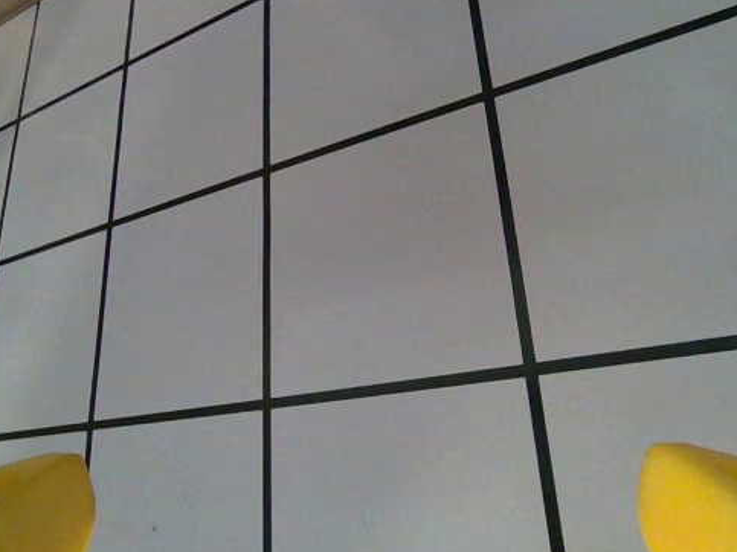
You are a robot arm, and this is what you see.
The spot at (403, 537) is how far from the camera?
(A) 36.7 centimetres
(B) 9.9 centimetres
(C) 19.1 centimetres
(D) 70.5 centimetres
C
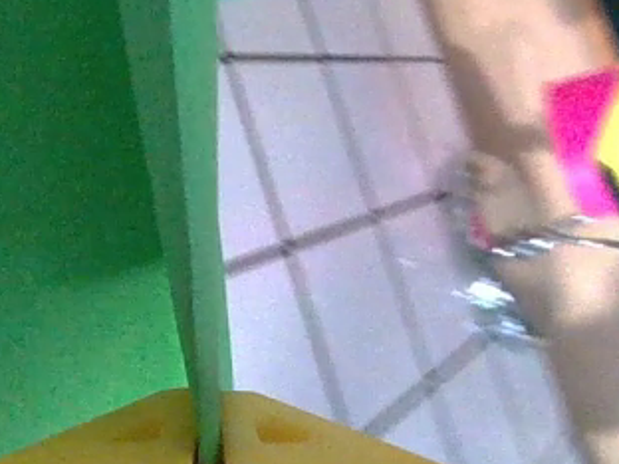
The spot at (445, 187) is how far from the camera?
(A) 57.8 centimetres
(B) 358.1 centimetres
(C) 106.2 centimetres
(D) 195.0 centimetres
A
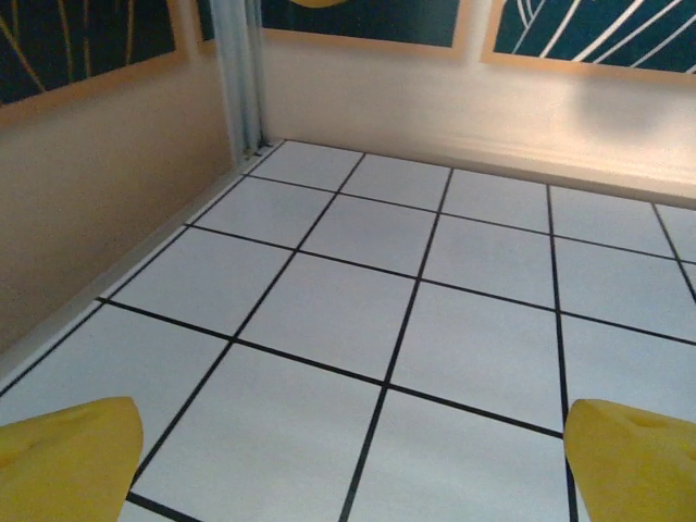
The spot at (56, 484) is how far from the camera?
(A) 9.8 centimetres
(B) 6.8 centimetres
B
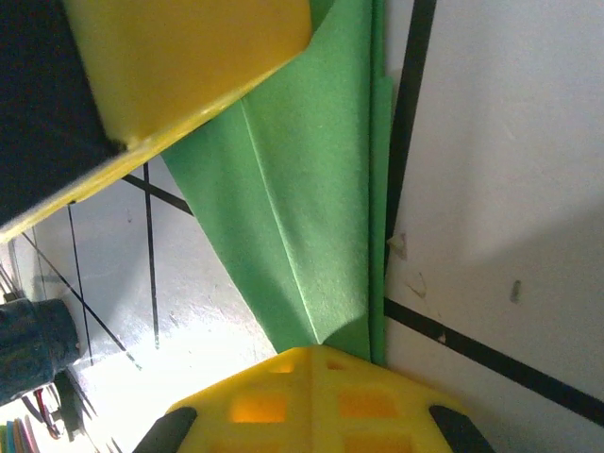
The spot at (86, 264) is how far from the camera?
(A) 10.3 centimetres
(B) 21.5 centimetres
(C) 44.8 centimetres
B
